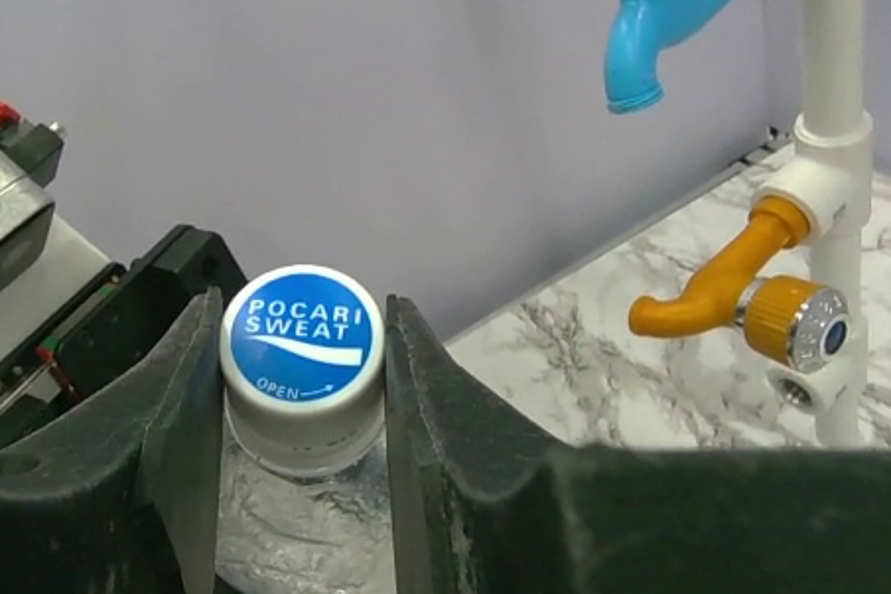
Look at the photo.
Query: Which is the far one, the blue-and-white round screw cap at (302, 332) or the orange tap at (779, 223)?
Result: the orange tap
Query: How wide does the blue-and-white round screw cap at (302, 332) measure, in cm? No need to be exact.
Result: 2 centimetres
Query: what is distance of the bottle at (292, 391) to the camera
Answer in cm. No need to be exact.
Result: 12 centimetres
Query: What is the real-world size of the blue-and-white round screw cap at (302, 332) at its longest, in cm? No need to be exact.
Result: 3 centimetres
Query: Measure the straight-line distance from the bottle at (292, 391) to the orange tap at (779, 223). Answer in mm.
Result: 343 millimetres
